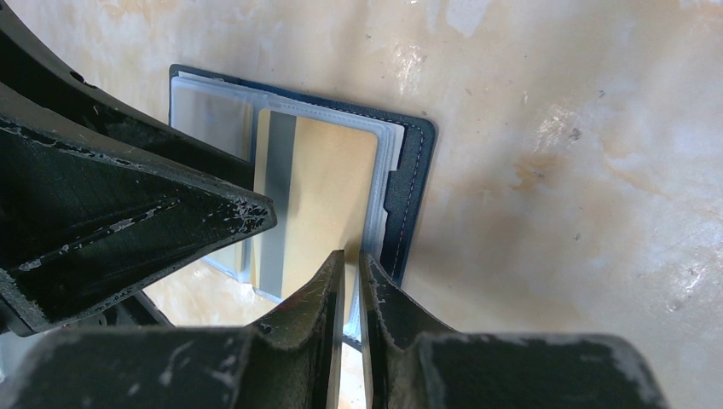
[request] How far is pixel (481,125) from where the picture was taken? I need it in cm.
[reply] About 11.9cm.
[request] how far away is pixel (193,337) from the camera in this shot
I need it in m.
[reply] Its depth is about 0.033m.
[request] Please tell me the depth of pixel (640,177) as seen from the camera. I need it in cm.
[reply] The depth is 9.9cm.
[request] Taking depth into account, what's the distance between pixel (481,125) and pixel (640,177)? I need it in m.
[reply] About 0.046m apart.
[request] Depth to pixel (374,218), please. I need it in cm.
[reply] It's about 14.3cm away.
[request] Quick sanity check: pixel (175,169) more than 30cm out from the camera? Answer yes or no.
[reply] No.
